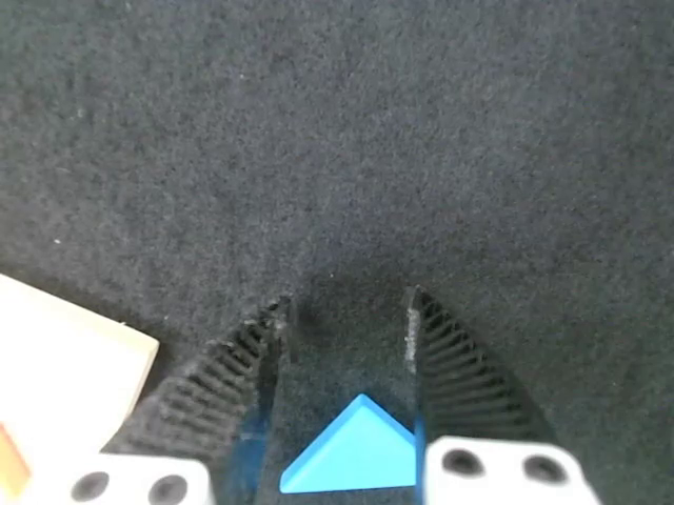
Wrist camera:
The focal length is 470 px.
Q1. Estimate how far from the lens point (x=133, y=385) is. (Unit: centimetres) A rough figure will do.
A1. Approximately 13cm

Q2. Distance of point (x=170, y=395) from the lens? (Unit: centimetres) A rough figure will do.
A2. Approximately 9cm

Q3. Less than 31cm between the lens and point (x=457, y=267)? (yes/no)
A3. Yes

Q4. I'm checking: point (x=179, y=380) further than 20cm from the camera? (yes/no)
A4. No

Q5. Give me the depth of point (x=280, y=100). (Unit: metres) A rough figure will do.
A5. Approximately 0.12m

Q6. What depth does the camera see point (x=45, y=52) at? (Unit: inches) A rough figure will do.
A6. Approximately 4in

